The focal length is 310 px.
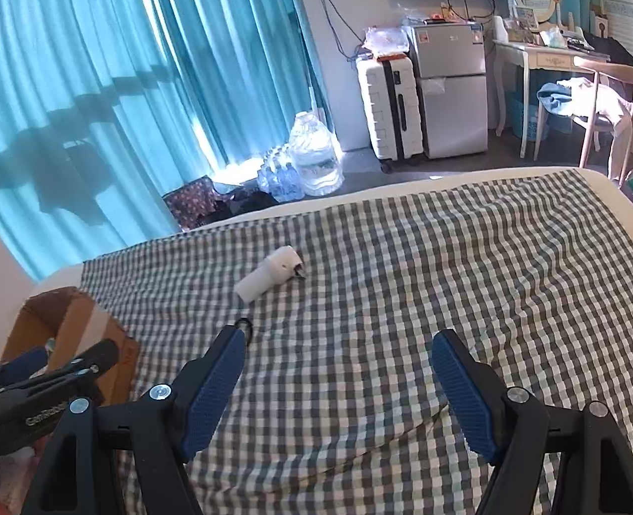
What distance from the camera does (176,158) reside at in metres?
1.74

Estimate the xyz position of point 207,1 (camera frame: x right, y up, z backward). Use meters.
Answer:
(-0.742, 1.615, -1.362)

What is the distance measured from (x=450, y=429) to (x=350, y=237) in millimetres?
283

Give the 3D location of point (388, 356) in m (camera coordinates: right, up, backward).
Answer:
(0.078, -0.109, -0.319)

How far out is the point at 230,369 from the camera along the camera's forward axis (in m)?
0.10

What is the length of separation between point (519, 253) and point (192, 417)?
16.06 inches

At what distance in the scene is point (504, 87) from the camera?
5.102 ft

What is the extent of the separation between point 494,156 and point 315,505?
1.91 m

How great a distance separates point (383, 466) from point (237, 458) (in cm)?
15.9

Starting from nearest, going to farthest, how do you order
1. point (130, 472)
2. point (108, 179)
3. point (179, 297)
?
point (130, 472) → point (179, 297) → point (108, 179)

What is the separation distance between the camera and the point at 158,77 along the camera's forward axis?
148.3 centimetres

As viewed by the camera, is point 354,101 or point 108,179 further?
point 354,101

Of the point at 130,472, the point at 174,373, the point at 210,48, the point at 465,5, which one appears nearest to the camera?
the point at 130,472

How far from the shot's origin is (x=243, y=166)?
2126 millimetres

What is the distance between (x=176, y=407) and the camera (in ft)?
0.24

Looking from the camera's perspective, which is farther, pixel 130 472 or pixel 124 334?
pixel 124 334

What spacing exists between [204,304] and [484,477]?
1.391 ft

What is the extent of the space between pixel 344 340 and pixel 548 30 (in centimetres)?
210.1

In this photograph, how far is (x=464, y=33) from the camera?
113.1 cm

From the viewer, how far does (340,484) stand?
0.768 ft

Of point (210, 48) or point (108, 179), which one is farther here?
point (210, 48)

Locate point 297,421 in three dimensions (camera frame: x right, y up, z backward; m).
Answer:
(-0.023, -0.172, -0.292)

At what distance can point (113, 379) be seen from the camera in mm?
340
